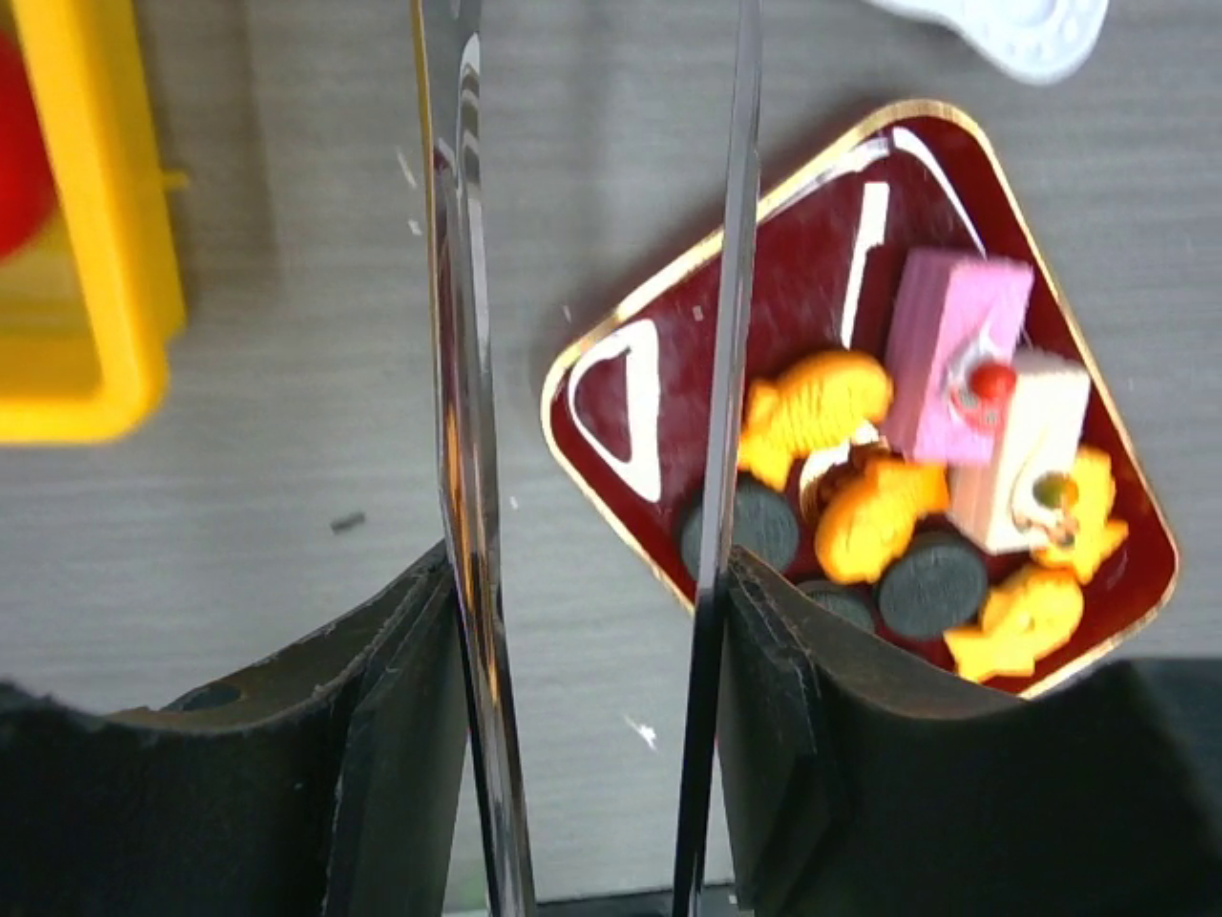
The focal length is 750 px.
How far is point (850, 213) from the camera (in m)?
0.25
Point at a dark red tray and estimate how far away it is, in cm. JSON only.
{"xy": [951, 201], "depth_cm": 25.1}
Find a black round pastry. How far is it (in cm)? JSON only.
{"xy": [936, 587], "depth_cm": 29.5}
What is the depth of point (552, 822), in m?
0.34
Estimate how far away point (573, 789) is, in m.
0.34
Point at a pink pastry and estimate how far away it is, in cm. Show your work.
Position in the image: (961, 304)
Edges: (933, 460), (970, 255)
Span in the image = √((970 - 933)² + (460 - 255)²) = 208 px
Actual span ≈ 6.6 cm
Distance = focal length × actual span / span in the image = 750 × 6.6 / 208 = 23.8 cm
